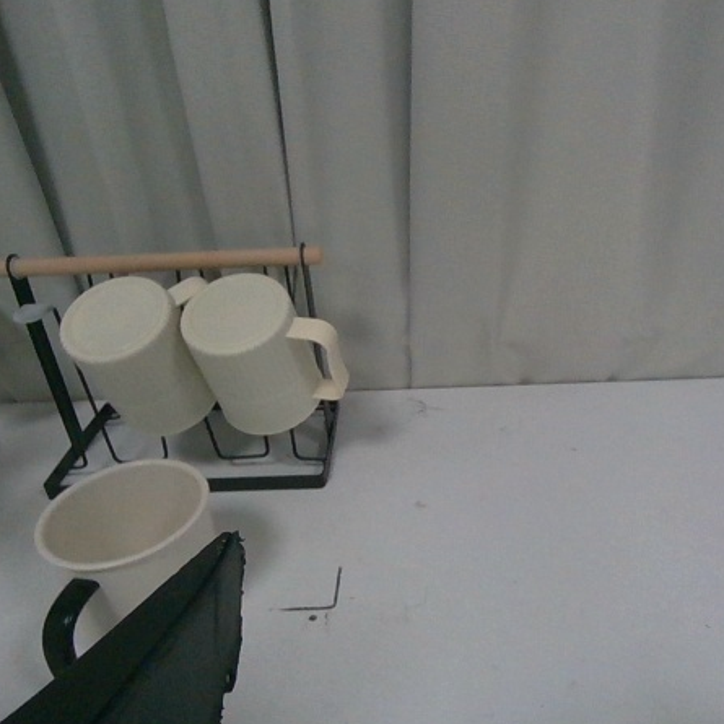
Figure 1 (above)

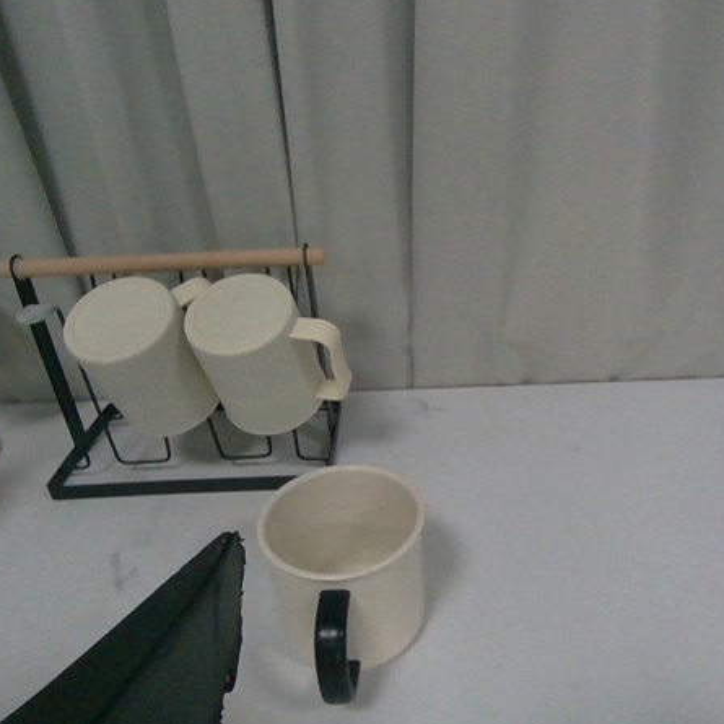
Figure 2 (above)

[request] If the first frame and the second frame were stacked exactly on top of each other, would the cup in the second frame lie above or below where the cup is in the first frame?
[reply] Below
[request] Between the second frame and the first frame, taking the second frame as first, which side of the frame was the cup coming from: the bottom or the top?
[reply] The bottom
